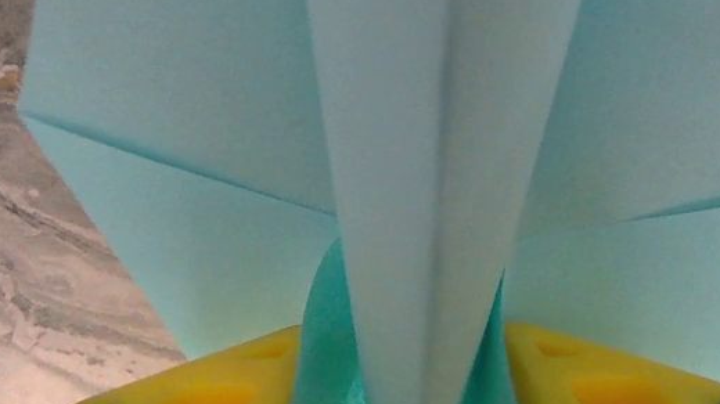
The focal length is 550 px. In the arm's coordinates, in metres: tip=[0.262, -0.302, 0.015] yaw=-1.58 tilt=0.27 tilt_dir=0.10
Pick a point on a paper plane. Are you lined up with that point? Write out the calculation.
Paper plane: pixel (409, 92)
Where the gripper would land: (409, 351)
Gap right in the picture ≈ 0.001 m
Gap up in the picture ≈ 0.046 m
Picture right, in the arm's axes = (cos(yaw), sin(yaw)) = (cos(-1.58), sin(-1.58)) = (-0.009, -1.000)
Picture up, in the arm's axes = (-sin(yaw), cos(yaw)) = (1.000, -0.009)
Move = gap right × picture right + gap up × picture up = 0.001 × (-0.009, -1.000) + 0.046 × (1.000, -0.009) = (0.046, -0.001) m
Target = tip + move = (0.262, -0.302) + (0.046, -0.001) = (0.308, -0.303) m
Length of the move = √(0.046² + (-0.001)²) = 0.046 m
Lined up (within 0.02 m)? 0.046 ≥ 0.02, so no
